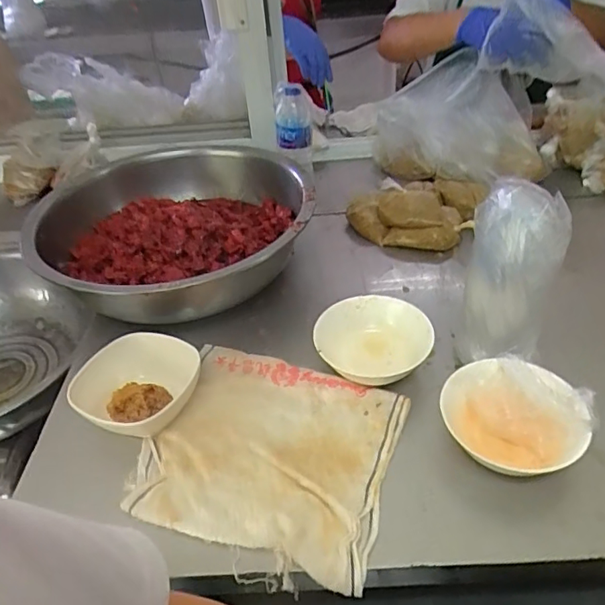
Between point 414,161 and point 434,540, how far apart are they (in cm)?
71.2

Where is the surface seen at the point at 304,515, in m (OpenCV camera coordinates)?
(0.002, 0.206, 0.514)

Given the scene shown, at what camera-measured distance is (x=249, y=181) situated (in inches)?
38.11

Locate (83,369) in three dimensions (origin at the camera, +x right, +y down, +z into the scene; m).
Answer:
(-0.258, 0.079, 0.627)

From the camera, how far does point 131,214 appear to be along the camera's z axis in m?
0.879

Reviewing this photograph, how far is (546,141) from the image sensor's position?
3.249ft

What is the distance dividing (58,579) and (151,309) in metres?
0.442

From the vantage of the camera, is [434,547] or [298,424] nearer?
[434,547]

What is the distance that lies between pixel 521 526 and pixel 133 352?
0.459 meters

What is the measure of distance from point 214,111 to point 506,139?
567 mm

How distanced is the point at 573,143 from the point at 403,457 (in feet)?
2.303

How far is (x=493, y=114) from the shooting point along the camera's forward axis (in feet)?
3.272

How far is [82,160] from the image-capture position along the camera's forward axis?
1.083 meters

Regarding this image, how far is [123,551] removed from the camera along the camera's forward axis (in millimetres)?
306

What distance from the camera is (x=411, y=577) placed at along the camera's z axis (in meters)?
0.493

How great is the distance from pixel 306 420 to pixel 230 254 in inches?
11.59

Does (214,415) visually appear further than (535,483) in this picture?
Yes

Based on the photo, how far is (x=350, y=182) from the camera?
3.598ft

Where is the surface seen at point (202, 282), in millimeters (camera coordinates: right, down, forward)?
(-119, -24, 636)

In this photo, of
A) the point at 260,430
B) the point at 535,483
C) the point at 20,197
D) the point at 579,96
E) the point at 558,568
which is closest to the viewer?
the point at 558,568

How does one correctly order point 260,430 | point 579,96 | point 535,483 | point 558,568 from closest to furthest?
1. point 558,568
2. point 535,483
3. point 260,430
4. point 579,96

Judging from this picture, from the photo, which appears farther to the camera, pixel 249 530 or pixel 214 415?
pixel 214 415

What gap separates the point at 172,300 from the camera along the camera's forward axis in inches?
26.16
